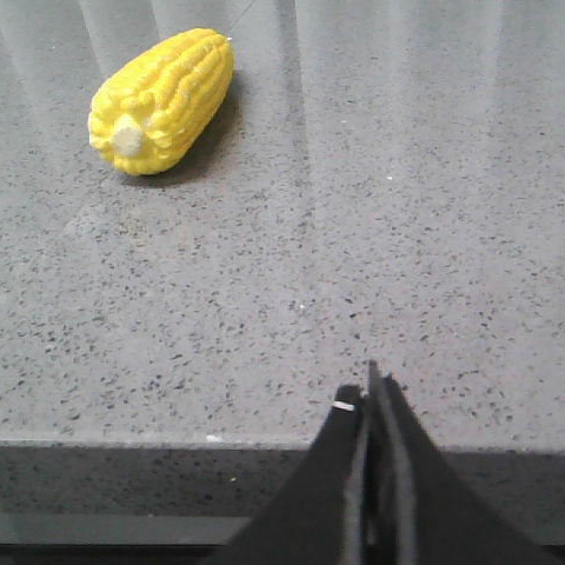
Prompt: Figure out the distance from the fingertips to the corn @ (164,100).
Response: 22 cm

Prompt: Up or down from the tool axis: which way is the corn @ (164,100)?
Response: up

